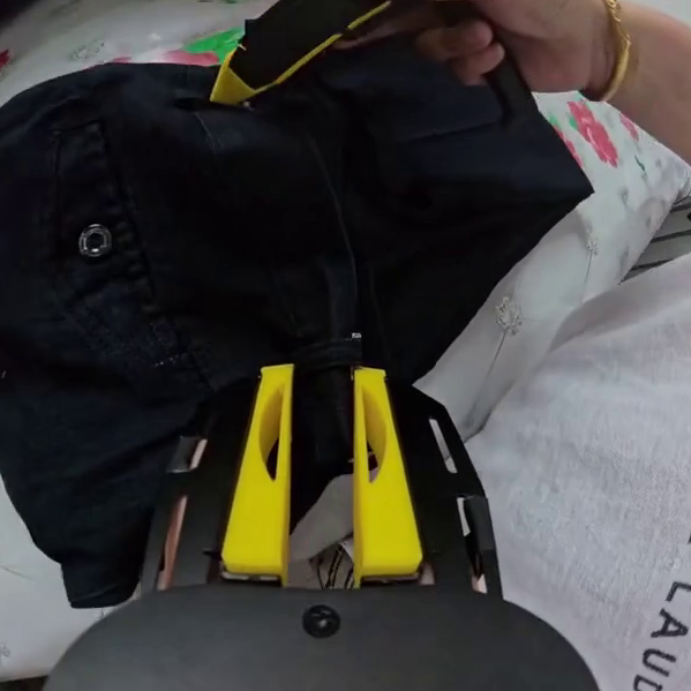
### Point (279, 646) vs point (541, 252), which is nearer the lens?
point (279, 646)

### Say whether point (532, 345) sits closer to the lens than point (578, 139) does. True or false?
True.

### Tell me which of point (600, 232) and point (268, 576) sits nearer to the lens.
point (268, 576)

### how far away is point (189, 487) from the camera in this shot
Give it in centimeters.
7.0

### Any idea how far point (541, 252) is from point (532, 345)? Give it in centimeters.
9.3

